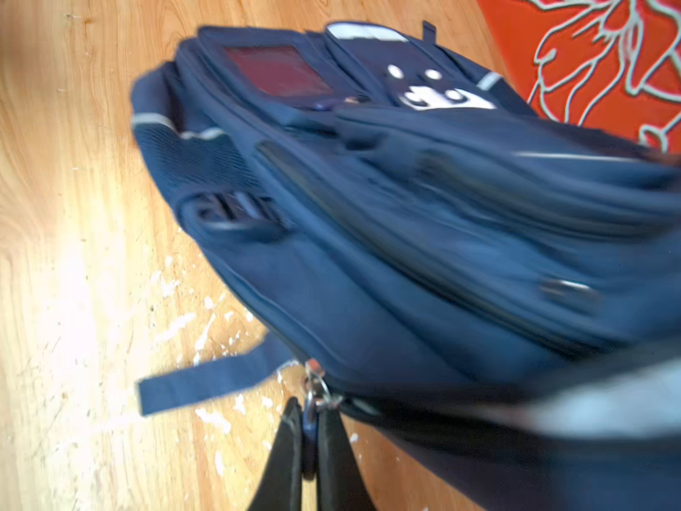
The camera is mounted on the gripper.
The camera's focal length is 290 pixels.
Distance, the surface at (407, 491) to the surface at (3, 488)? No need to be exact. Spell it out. Thirty-one centimetres
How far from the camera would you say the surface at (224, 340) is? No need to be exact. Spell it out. Twenty-four centimetres
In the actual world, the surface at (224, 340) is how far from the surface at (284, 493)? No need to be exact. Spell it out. Twenty-one centimetres
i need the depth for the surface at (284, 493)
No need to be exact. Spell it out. Six centimetres
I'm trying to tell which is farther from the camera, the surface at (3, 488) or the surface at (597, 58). The surface at (597, 58)
